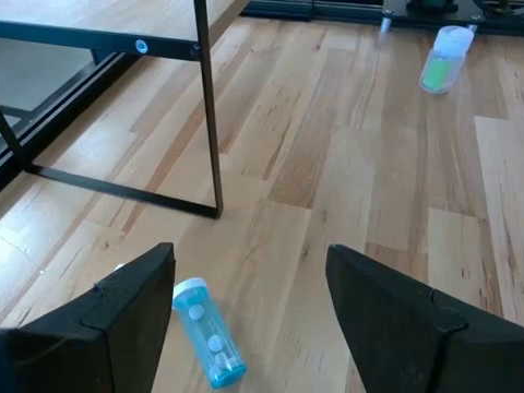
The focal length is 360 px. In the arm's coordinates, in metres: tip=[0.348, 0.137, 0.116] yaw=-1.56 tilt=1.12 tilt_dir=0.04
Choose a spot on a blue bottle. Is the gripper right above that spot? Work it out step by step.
Blue bottle: pixel (225, 367)
Spot straight below the gripper: (260, 387)
Gap right in the image ≈ -0.019 m
Gap up in the image ≈ 0.007 m
Image right, in the arm's axes = (cos(yaw), sin(yaw)) = (cos(-1.56), sin(-1.56)) = (0.011, -1.000)
Image up, in the arm's axes = (-sin(yaw), cos(yaw)) = (1.000, 0.011)
Move = gap right × image right + gap up × image up = -0.019 × (0.011, -1.000) + 0.007 × (1.000, 0.011) = (0.007, 0.019) m
Goal = tip + move = (0.348, 0.137) + (0.007, 0.019) = (0.355, 0.156) m
Distance to move = √(0.007² + 0.019²) = 0.02025 m
Lined up (within 0.02 m)? 0.02025 ≥ 0.02, so no
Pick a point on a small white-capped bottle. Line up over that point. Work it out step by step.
Small white-capped bottle: pixel (455, 36)
Spot straight below the gripper: (260, 387)
Gap right in the image ≈ 0.213 m
Gap up in the image ≈ 0.295 m
Image right, in the arm's axes = (cos(yaw), sin(yaw)) = (cos(-1.56), sin(-1.56)) = (0.011, -1.000)
Image up, in the arm's axes = (-sin(yaw), cos(yaw)) = (1.000, 0.011)
Move = gap right × image right + gap up × image up = 0.213 × (0.011, -1.000) + 0.295 × (1.000, 0.011) = (0.297, -0.210) m
Goal = tip + move = (0.348, 0.137) + (0.297, -0.210) = (0.645, -0.073) m
Distance to move = √(0.297² + (-0.210)²) = 0.364 m
Already lined up (within 0.02 m)? 0.364 ≥ 0.02, so no
